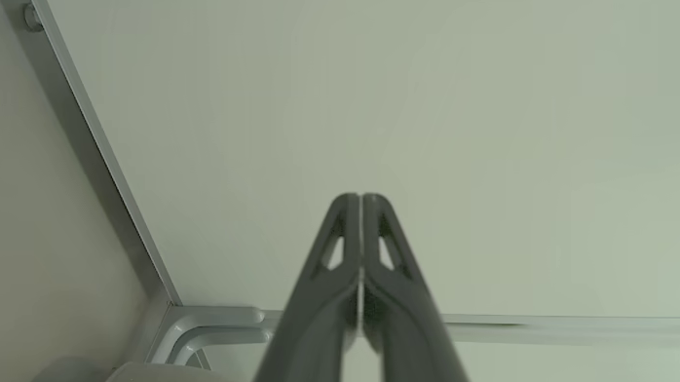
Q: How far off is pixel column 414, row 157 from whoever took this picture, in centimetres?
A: 64.5 centimetres, roughly.
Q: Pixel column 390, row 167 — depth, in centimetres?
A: Pixel column 390, row 167 sits about 65.8 centimetres away.
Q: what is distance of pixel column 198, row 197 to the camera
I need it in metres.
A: That's 0.732 metres.
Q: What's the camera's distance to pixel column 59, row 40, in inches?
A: Somewhere near 23.5 inches.
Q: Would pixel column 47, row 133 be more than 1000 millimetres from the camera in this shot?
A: No
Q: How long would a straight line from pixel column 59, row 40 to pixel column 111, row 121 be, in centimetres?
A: Approximately 12.1 centimetres.
